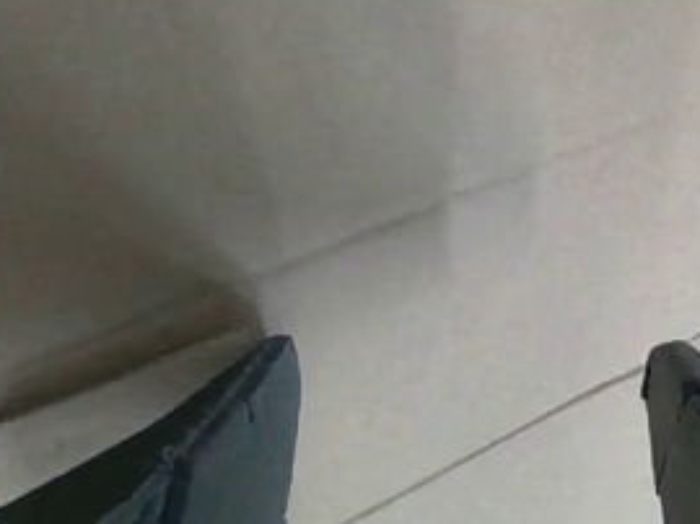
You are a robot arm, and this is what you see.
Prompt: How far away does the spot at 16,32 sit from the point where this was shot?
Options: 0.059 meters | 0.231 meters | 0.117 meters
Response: 0.117 meters

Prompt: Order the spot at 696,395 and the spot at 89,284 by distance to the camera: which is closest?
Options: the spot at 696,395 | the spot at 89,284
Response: the spot at 696,395

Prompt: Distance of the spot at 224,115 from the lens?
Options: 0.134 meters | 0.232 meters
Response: 0.134 meters

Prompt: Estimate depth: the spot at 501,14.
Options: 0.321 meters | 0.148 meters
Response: 0.148 meters

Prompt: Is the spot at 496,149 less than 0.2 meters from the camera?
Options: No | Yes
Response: Yes

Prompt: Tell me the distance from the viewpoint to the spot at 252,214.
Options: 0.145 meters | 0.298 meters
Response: 0.145 meters

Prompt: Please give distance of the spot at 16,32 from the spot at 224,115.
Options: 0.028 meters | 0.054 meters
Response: 0.028 meters

